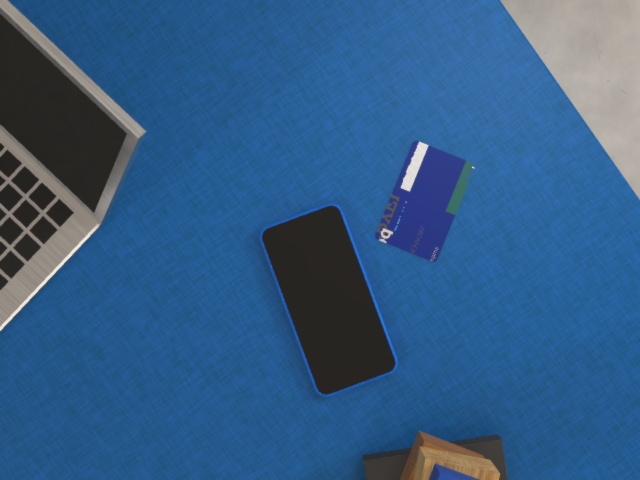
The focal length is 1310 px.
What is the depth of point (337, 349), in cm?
105.0
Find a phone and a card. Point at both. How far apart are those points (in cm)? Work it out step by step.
Phone: pixel (328, 300), depth ~ 104.9 cm
Card: pixel (424, 201), depth ~ 105.6 cm
Difference across the image ~ 11.1 cm
Depth difference = 105.6 - 104.9 = 0.7 cm
Total distance = sqrt(difference across the image**2 + depth difference**2) = sqrt(11.1**2 + 0.7**2) = 11.1 cm
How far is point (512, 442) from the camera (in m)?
1.06
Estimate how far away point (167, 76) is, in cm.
105.6
